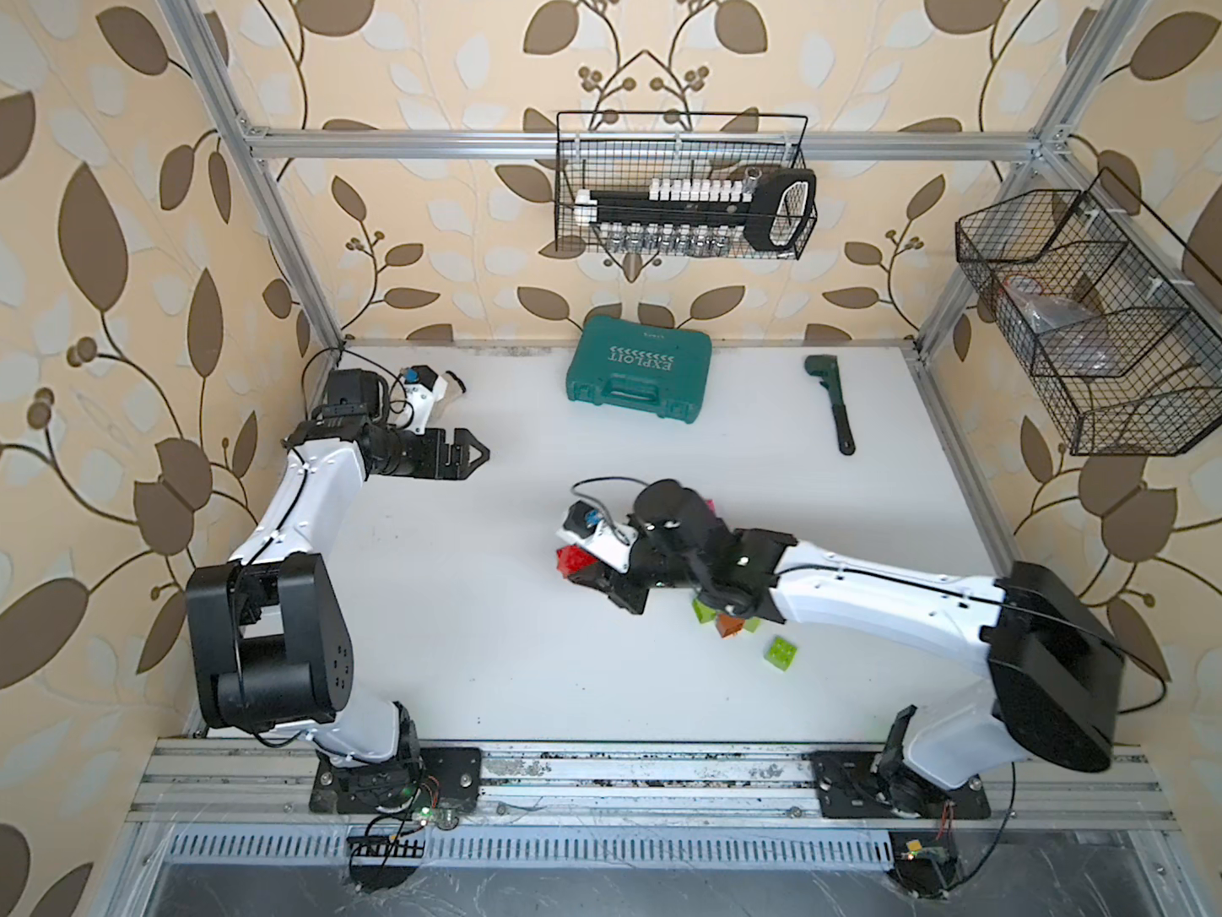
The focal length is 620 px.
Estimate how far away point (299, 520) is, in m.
0.509
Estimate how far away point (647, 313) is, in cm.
121.4
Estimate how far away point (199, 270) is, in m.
0.863
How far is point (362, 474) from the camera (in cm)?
63.0
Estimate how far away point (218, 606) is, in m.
0.444
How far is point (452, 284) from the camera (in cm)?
115.3
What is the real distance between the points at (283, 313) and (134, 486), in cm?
44.0
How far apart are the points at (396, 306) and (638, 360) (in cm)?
48.1
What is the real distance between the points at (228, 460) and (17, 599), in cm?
35.4
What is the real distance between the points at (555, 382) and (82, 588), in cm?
72.1
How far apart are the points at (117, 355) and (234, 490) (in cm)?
30.2
